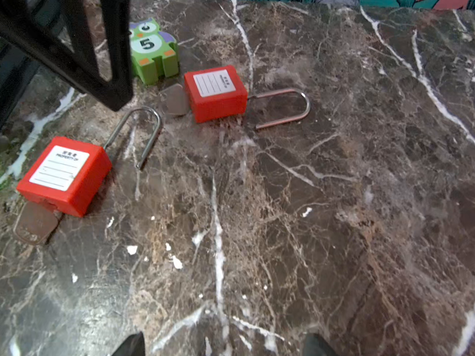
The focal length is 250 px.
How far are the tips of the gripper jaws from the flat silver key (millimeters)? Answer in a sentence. The flat silver key sits 145 mm from the gripper's fingertips.
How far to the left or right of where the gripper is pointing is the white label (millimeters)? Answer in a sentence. The left/right gap between the gripper fingers and the white label measures 108 mm left.
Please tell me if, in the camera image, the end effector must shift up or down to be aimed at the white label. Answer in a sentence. To be aimed dead at the white label, I should move in my camera view up.
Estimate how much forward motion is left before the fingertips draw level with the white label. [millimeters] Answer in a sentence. In the gripper's forward direction, the gap from the tips to the white label measures 100 mm.
